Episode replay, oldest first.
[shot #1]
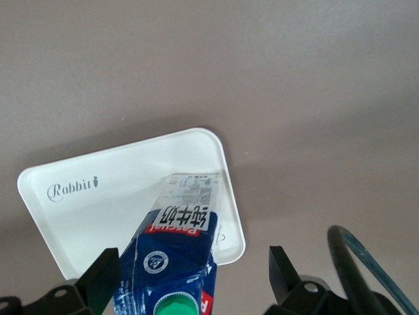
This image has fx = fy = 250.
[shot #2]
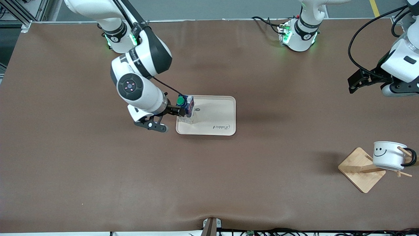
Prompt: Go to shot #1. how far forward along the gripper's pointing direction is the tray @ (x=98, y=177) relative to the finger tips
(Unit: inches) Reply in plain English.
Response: Moving straight along its axis, the tool tip reaches the level of the tray @ (x=98, y=177) after 7.9 inches.

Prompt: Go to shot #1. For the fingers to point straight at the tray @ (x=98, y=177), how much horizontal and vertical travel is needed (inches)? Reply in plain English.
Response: The lateral and vertical move bringing the gripper in line with the tray @ (x=98, y=177) is 5.8 inches left and 0.4 inches up.

